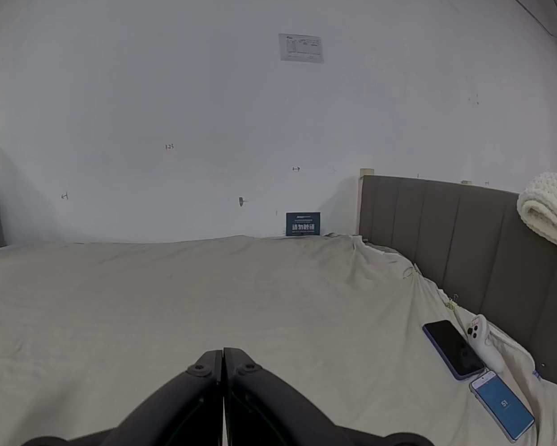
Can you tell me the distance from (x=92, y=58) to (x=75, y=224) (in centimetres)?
93.5

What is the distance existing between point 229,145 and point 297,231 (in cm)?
53.5

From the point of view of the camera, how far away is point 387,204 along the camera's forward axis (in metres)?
0.953

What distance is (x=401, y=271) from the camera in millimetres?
728

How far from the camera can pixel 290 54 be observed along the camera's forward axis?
1112 mm

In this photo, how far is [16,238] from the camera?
39.46 inches

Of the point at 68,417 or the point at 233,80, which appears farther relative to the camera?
the point at 233,80

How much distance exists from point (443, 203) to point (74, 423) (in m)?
0.930

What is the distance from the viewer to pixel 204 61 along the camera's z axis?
1051 mm

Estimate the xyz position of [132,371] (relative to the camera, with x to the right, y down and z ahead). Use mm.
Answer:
(-237, 251, 329)

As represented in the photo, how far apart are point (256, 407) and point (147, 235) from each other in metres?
1.274

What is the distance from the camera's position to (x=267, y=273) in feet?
2.528

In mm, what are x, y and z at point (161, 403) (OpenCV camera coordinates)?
(-31, 52, 55)

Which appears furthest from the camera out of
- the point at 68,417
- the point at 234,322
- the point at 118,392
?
the point at 234,322

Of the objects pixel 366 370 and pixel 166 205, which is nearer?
pixel 366 370

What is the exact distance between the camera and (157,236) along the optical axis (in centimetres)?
117.1

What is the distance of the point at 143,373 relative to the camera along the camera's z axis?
0.331m

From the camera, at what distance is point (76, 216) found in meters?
1.072

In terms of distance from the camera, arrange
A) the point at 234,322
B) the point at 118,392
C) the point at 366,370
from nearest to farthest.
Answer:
the point at 118,392 → the point at 366,370 → the point at 234,322

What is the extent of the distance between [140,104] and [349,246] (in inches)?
45.52

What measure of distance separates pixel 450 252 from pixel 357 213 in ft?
2.336

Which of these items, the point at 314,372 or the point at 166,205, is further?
the point at 166,205

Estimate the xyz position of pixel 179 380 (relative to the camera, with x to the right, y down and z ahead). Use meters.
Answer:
(-0.031, 0.052, 0.069)
